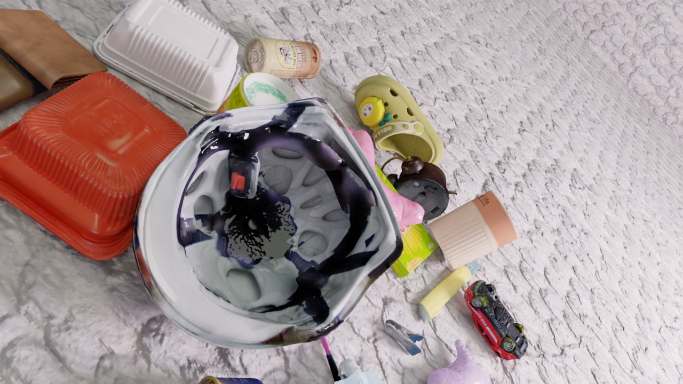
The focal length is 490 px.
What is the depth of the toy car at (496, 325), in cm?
71.1
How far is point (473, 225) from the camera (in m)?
0.705
